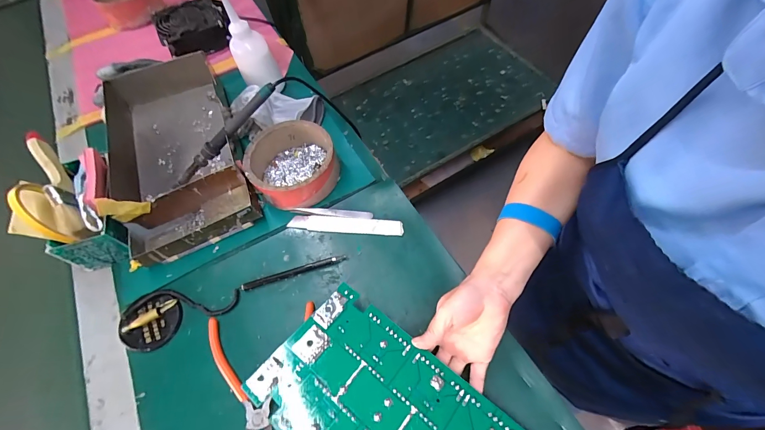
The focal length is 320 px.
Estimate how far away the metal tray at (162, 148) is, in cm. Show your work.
Opposite edges: (134, 70), (198, 250)
True span across the view ~ 28.6 cm
Apparent span = sqrt((198 - 134)**2 + (250 - 70)**2) = 191 px
Depth = focal length * true span / apparent span = 320 * 28.6 / 191 = 47.9 cm
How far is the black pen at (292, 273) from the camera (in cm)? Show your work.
Opposite edges: (240, 288), (345, 256)
True span across the view ~ 14.2 cm
Apparent span = sqrt((345 - 240)**2 + (288 - 256)**2) = 110 px
Depth = focal length * true span / apparent span = 320 * 14.2 / 110 = 41.3 cm
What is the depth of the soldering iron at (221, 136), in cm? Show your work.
Opposite edges: (175, 186), (275, 86)
True span across the view ~ 19.7 cm
Apparent span = sqrt((275 - 175)**2 + (186 - 86)**2) = 141 px
Depth = focal length * true span / apparent span = 320 * 19.7 / 141 = 44.7 cm
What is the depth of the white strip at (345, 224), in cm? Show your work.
Opposite edges: (288, 222), (403, 229)
True span across the view ~ 15.7 cm
Apparent span = sqrt((403 - 288)**2 + (229 - 222)**2) = 115 px
Depth = focal length * true span / apparent span = 320 * 15.7 / 115 = 43.7 cm
